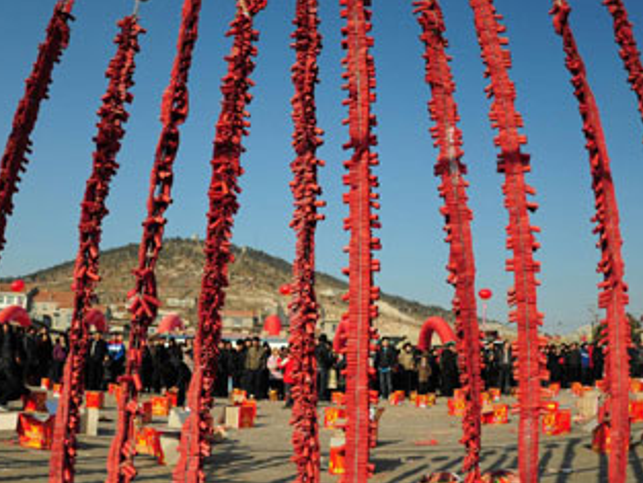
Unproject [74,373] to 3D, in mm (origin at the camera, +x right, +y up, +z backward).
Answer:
(-1461, -777, -3540)

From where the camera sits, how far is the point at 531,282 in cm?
366

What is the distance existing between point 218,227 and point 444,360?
24.0 meters

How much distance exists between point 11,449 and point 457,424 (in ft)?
31.7

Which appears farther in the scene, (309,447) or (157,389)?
(157,389)

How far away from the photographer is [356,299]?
3.42 meters

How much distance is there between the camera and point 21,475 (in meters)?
6.63

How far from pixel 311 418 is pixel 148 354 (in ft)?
68.3

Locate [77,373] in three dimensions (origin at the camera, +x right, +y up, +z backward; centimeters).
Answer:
(-145, -78, -354)

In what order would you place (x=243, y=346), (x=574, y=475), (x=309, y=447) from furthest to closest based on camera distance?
(x=243, y=346) > (x=574, y=475) > (x=309, y=447)

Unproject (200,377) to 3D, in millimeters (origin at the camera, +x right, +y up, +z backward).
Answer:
(-695, -770, -3458)

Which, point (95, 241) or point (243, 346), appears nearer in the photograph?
point (95, 241)

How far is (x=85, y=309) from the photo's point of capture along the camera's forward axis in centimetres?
355

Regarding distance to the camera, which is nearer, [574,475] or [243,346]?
[574,475]

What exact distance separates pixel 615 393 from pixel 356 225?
1975 millimetres

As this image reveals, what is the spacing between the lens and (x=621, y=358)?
4041mm

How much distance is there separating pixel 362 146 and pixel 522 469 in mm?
1993

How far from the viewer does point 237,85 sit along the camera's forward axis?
12.5 feet

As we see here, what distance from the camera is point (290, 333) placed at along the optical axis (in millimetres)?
3487

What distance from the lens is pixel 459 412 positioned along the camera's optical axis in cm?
1545

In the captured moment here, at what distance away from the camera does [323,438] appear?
12.0 m

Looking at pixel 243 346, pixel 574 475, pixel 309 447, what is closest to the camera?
pixel 309 447

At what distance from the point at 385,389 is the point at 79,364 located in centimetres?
2171
